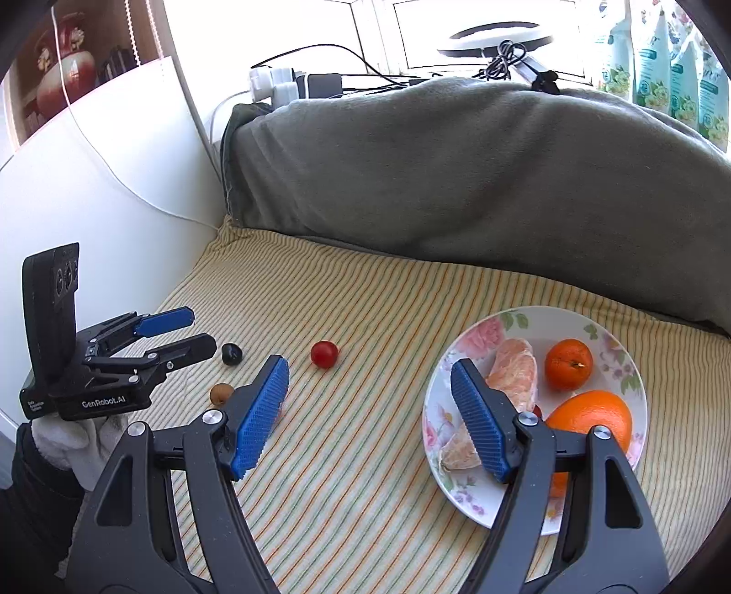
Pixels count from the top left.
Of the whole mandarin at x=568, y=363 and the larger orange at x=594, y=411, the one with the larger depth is the whole mandarin.
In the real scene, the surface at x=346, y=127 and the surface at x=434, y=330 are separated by 0.205 m, point to point.
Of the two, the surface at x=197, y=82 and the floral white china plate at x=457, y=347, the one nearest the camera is the floral white china plate at x=457, y=347.
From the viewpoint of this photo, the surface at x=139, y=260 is 0.341 m away.
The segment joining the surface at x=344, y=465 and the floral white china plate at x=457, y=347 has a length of 0.125 m.
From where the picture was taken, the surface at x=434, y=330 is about 0.251 m away.
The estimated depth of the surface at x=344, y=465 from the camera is 0.181 m.
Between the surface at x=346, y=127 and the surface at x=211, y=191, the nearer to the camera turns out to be the surface at x=346, y=127.
